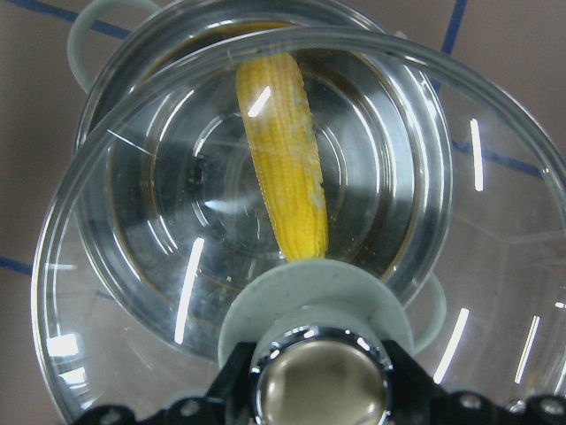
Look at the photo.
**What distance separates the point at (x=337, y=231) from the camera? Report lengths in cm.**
Around 35.6 centimetres.

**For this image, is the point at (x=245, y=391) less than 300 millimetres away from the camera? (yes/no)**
yes

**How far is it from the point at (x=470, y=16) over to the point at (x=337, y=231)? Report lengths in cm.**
The distance is about 23.2 centimetres.

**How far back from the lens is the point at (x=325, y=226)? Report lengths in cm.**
Looks like 31.8 centimetres.

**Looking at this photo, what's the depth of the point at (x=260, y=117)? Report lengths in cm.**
Estimated at 29.7 centimetres.

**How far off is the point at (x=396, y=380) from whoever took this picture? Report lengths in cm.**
The point at (x=396, y=380) sits about 12.8 centimetres away.

